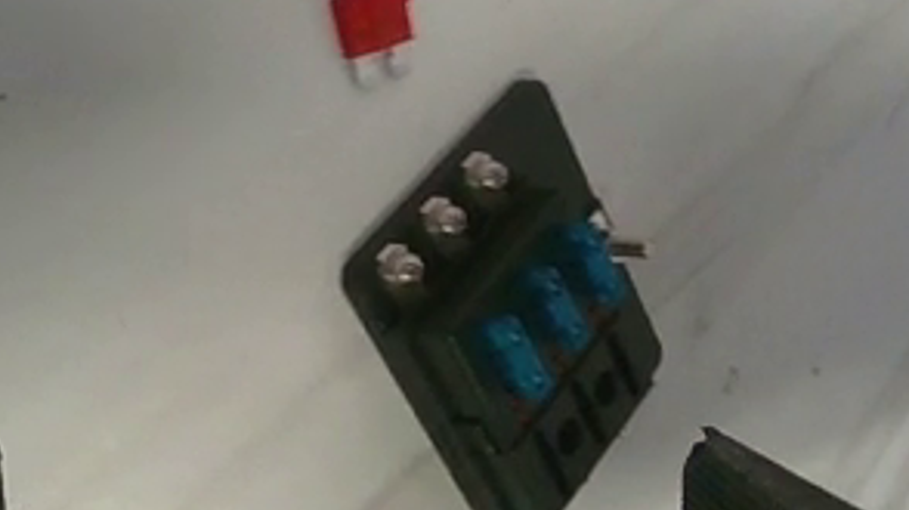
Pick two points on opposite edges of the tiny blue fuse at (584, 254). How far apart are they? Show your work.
True span ~ 2.0 cm
Edges: (570, 224), (611, 307)
Span in pixels = sqrt((611 - 570)**2 + (307 - 224)**2) = 93 px
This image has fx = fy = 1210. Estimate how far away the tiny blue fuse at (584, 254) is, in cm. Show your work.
Distance = focal length * true span / span in pixels = 1210 * 2.0 / 93 = 26.0 cm
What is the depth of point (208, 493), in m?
0.223
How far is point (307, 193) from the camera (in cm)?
23.2
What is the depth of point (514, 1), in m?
0.266
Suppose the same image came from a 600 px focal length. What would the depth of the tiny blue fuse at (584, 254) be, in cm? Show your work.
Distance = focal length * true span / span in pixels = 600 * 2.0 / 93 = 12.9 cm
